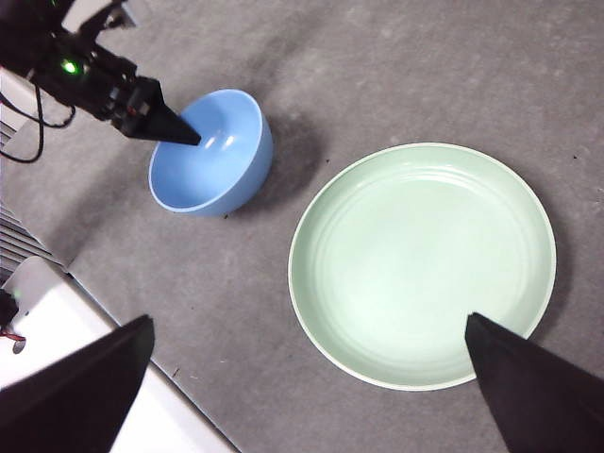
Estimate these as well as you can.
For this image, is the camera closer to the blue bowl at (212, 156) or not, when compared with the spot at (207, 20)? yep
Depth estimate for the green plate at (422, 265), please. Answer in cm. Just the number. 33.6
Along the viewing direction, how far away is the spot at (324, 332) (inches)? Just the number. 13.0
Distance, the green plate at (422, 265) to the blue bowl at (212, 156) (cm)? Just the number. 25.5
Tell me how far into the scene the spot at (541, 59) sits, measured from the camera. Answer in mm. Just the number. 381
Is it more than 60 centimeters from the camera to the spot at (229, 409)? nope
